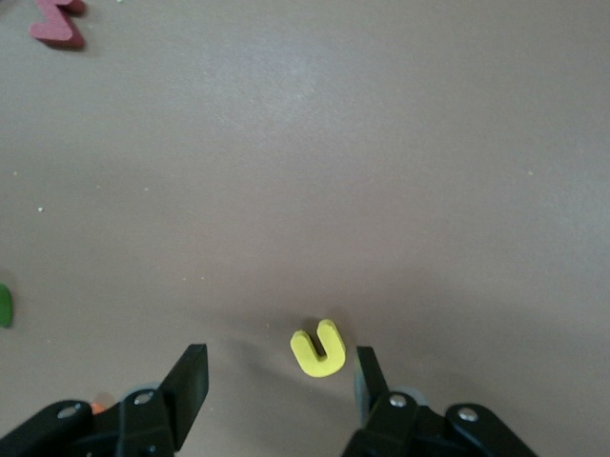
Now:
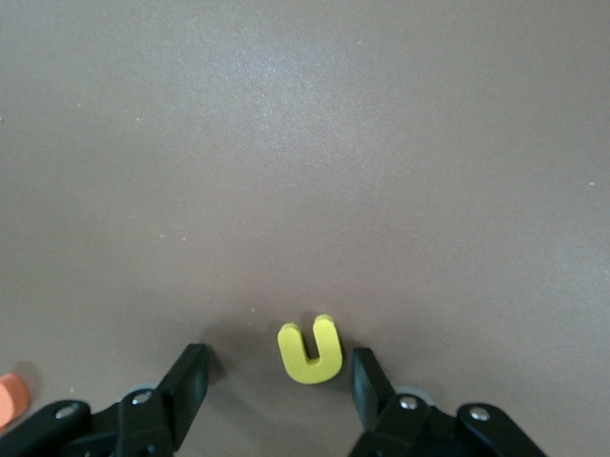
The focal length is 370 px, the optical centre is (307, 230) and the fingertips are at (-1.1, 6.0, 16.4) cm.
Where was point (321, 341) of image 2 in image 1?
[325, 341]
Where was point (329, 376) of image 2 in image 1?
[336, 370]
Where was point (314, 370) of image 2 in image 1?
[323, 366]
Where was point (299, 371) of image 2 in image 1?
[312, 367]
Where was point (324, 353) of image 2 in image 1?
[329, 351]
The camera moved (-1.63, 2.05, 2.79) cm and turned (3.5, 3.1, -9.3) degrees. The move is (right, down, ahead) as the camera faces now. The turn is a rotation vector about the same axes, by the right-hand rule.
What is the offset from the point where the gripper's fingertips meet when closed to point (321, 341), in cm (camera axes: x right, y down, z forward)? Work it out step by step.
Match in image 1: (325, 341)
Lens distortion: small
Corrected for the turn = (325, 341) rotated by (-3.5, -3.1, 9.3) degrees = (285, 366)
Parallax in x = 285 - 321 = -36 px
Pixels from centre = 285 - 307 = -22 px
Depth = (focal length × move right - pixels from centre × move ahead) / parallax = (370 × (-1.63) - (-22) × 2.79) / (-36) = (-603.1 - (-61.38)) / (-36) = -541.72 / (-36) = 15.0 cm
Right of the camera = (x - centre x) × depth / focal length = (321 - 307) × 15.0 / 370 = 0.6 cm
Down from the camera = (y - centre y) × depth / focal length = (341 - 230) × 15.0 / 370 = 4.5 cm
From the fingertips = (right, down, depth) - fingertips = (0.6, 4.5, 15.0) - (-1.1, 6.0, 16.4) = (1.7, -1.5, -1.4) cm
Between the fingers? maybe
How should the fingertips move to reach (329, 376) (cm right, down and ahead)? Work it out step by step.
Match in image 1: (336, 370)
Lens distortion: small
Corrected for the turn = (336, 370) rotated by (-3.5, -3.1, 9.3) degrees = (291, 398)
Parallax in x = 291 - 329 = -38 px
Pixels from centre = 291 - 307 = -16 px
Depth = (focal length × move right - pixels from centre × move ahead) / parallax = (370 × (-1.63) - (-16) × 2.79) / (-38) = (-603.1 - (-44.64)) / (-38) = -558.46 / (-38) = 14.7 cm
Right of the camera = (x - centre x) × depth / focal length = (329 - 307) × 14.7 / 370 = 0.9 cm
Down from the camera = (y - centre y) × depth / focal length = (376 - 230) × 14.7 / 370 = 5.8 cm
From the fingertips = (right, down, depth) - fingertips = (0.9, 5.8, 14.7) - (-1.1, 6.0, 16.4) = (2.0, -0.2, -1.7) cm
Between the fingers? yes
